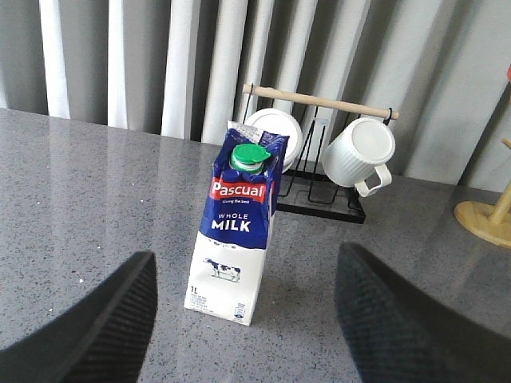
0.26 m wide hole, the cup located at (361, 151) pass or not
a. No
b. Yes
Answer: b.
